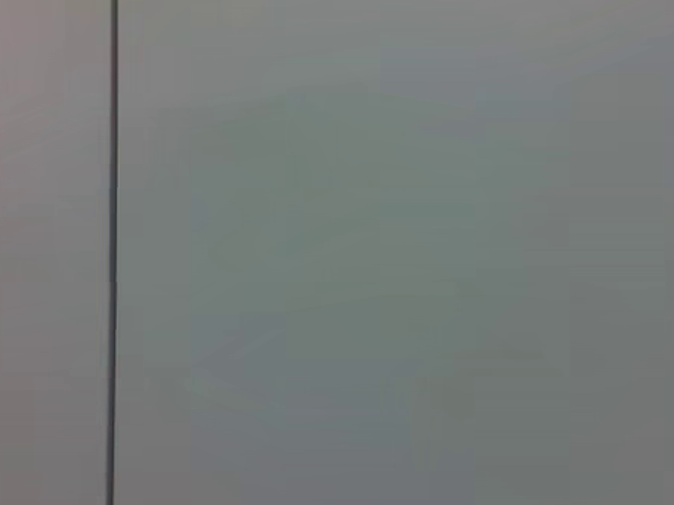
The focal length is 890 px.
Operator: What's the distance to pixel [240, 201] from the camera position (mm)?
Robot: The depth is 487 mm.
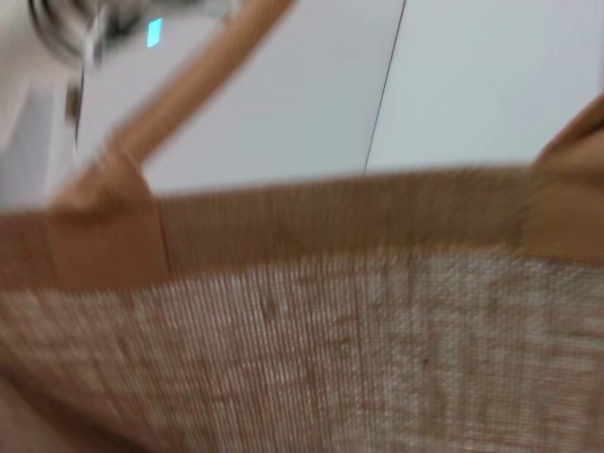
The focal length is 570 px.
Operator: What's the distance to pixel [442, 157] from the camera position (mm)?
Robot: The depth is 668 mm.
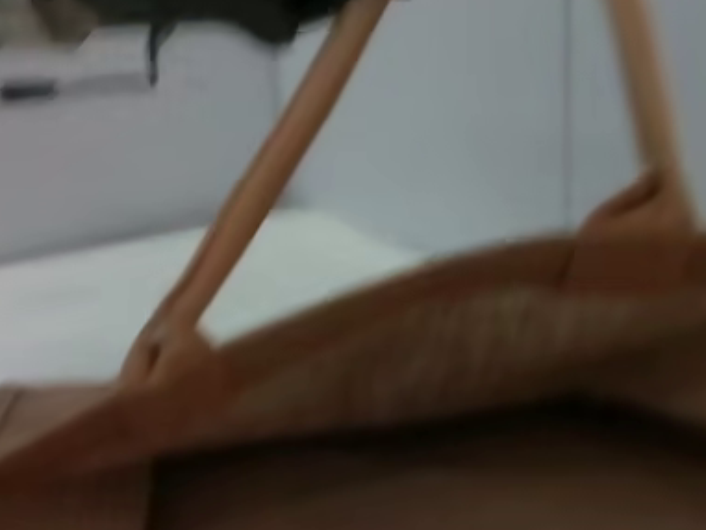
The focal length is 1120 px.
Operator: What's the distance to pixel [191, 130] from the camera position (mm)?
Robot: The depth is 975 mm.
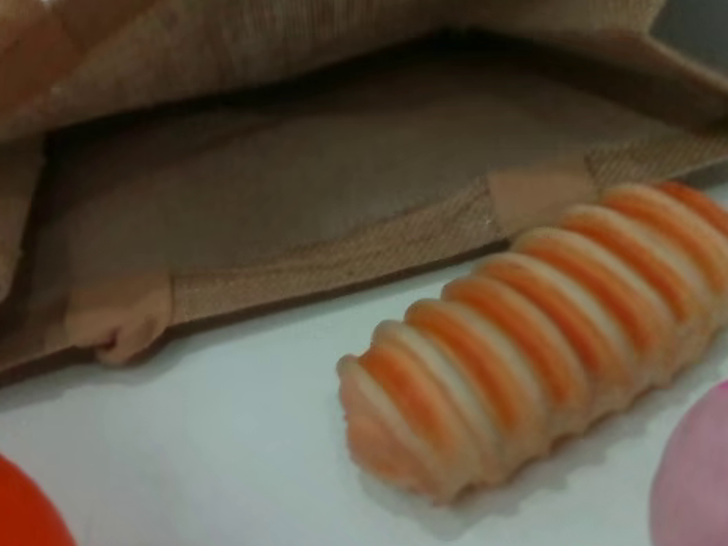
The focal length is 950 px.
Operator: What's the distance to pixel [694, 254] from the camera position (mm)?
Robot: The depth is 289 mm.
